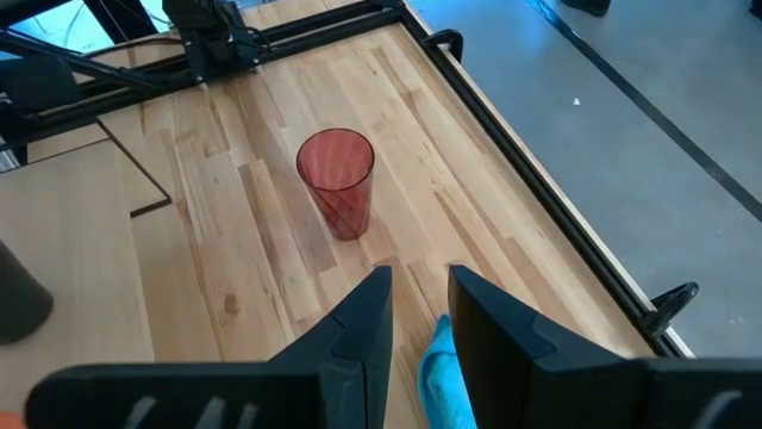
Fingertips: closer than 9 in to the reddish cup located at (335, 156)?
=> No.
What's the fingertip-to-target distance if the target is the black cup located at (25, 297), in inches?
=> 15.4 in.
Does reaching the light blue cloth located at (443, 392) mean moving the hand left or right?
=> Right.
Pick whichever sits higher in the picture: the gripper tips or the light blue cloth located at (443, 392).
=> The gripper tips.
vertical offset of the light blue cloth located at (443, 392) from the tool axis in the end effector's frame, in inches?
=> 10.9 in down.
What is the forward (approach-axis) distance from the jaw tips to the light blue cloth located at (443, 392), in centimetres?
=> 23.7 cm.
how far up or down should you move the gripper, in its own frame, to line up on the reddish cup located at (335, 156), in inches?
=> 1.8 in down.
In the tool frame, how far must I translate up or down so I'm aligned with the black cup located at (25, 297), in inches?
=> 4.9 in down.
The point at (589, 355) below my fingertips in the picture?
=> Yes.
